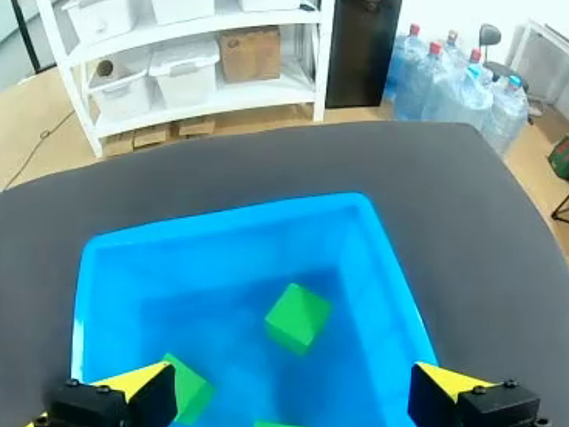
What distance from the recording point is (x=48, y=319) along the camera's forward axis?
20.9 cm

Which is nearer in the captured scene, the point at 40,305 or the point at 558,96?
the point at 40,305

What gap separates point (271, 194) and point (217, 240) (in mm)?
115

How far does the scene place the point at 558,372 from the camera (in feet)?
0.560

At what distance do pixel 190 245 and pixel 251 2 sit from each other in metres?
1.257

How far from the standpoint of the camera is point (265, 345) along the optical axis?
0.646 feet

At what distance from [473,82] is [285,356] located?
138.5cm

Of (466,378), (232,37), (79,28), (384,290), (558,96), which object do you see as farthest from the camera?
(558,96)

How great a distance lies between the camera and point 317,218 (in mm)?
184

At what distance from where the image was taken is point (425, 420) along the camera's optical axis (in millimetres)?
88

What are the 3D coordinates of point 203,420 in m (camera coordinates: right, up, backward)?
(-0.052, -0.124, -0.166)

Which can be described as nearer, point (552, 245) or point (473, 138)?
point (552, 245)

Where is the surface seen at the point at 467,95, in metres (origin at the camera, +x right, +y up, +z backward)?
(0.742, 0.517, -1.144)

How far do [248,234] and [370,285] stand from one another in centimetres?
7.4

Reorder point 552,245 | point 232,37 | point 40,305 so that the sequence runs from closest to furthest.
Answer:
point 40,305 → point 552,245 → point 232,37

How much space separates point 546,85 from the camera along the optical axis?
1.722 m

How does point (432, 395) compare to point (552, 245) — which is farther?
point (552, 245)

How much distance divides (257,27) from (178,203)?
135.7 cm

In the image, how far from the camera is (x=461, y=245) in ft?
0.822

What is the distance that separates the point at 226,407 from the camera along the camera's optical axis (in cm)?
17.2

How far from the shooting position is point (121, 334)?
0.176 m

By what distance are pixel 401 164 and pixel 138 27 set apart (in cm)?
133.1

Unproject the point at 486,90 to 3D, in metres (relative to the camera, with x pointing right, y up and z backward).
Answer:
(0.829, 0.550, -1.122)
